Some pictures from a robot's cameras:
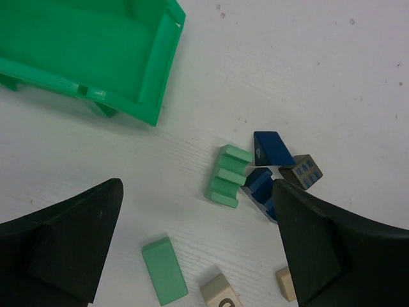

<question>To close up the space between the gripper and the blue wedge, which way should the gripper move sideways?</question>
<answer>Right</answer>
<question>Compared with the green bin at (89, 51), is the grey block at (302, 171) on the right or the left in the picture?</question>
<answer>Right</answer>
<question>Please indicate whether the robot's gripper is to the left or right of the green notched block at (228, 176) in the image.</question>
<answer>Left</answer>
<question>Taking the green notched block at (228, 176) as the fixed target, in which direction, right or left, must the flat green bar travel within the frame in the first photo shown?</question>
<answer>Right</answer>
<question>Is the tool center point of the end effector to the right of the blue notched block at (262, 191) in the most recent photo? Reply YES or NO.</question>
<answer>NO</answer>
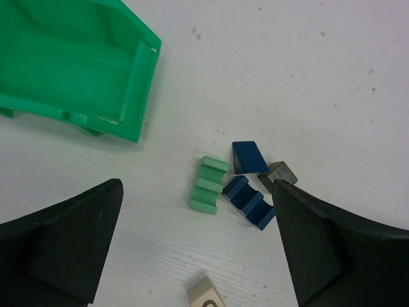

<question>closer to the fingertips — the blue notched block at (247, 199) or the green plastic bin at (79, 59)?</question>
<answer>The blue notched block</answer>
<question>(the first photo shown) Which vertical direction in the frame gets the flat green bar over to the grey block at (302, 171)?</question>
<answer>Up</answer>
